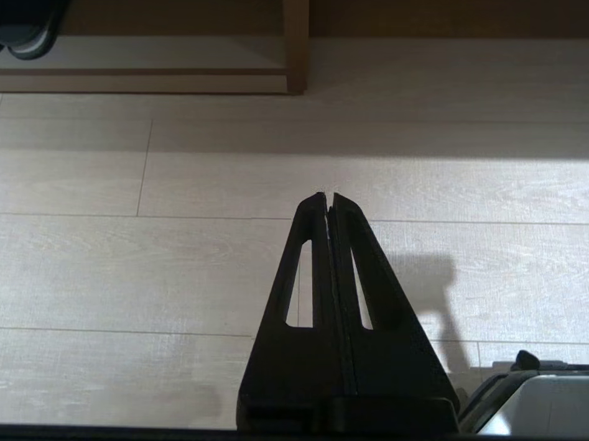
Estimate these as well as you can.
- Tell me which of point (198, 89) and point (134, 377) is more distant from the lens. Answer in a sentence.
- Measured from the camera, the farther of point (198, 89) and point (134, 377) is point (198, 89).
- how far away is point (355, 93) from the camera in this shot
In m, please. Answer in a sentence.
- Point (355, 93) is at a depth of 0.775 metres.
- Which is further off, point (171, 368) or point (561, 128)? Answer in a sentence.
- Seen from the camera, of point (171, 368) and point (561, 128) the further one is point (561, 128).
- Point (156, 48) or point (184, 403): which one is farther away from the camera? Answer in a sentence.
- Of point (156, 48) and point (184, 403), the camera is farther from point (156, 48).
- Can you measure point (561, 128) to point (134, 377)? In m, please. Answer in a sentence.
- Point (561, 128) and point (134, 377) sit about 0.859 metres from each other.
- What's the spatial distance between point (171, 368) and point (156, 48)? In m, please. Answer in a sentence.
- distance from point (171, 368) to point (156, 48) is roughly 0.555 metres
